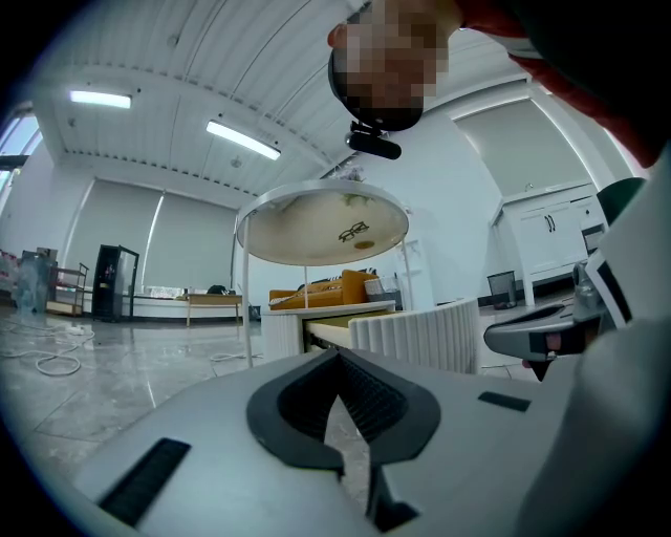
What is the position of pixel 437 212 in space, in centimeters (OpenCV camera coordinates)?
(117.0, -66.3, 157.7)

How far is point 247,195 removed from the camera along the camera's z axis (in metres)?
3.271

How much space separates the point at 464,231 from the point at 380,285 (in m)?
1.117

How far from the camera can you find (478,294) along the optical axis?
1246 millimetres

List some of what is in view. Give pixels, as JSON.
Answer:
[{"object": "orange sofa", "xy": [314, 288]}]

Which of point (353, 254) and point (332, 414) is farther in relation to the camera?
point (353, 254)

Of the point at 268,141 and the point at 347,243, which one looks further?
the point at 268,141

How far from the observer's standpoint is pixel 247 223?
33.0 cm

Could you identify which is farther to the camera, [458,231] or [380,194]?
[458,231]

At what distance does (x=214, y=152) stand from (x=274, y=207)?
323.9cm

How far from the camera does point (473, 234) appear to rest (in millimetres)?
1317

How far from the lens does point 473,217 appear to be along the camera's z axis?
4.333ft

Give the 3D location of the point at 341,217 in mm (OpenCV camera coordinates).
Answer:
(16, -151, 443)

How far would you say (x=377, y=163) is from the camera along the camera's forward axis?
2.156 metres

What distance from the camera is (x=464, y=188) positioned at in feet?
4.502

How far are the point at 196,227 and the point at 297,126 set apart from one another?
265.6cm

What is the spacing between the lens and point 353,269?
89.14 inches

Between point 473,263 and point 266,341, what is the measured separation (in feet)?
6.045
